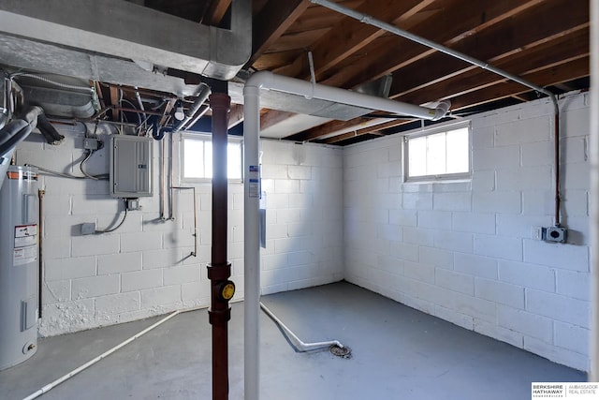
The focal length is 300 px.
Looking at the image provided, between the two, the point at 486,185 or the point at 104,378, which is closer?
the point at 104,378

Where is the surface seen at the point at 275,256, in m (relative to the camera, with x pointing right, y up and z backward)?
(-0.32, -0.76, -4.02)

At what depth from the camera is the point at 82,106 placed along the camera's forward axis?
227 centimetres

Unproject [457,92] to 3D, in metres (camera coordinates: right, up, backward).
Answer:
(1.24, 0.84, -2.34)

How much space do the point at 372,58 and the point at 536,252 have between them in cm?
208

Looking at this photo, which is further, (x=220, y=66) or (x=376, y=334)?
(x=376, y=334)

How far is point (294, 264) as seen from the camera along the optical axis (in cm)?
416

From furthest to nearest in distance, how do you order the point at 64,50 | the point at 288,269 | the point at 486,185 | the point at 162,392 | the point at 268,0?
the point at 288,269
the point at 486,185
the point at 162,392
the point at 268,0
the point at 64,50

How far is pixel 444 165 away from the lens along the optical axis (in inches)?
127

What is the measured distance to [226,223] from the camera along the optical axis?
1692mm

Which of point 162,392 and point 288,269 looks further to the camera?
point 288,269

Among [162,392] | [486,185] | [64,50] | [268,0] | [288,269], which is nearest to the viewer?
[64,50]

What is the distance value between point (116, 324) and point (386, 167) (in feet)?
11.6

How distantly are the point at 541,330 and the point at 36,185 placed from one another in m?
4.41

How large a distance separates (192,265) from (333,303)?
68.3 inches

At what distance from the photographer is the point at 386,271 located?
387cm

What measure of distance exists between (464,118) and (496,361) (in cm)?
218

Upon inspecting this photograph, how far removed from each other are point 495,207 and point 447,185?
20.5 inches

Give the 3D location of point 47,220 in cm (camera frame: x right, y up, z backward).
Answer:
(-234, -19, -276)

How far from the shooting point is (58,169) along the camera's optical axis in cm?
280

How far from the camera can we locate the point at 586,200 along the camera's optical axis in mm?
2236

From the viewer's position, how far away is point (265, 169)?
393cm

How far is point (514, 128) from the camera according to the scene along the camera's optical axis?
8.57 ft
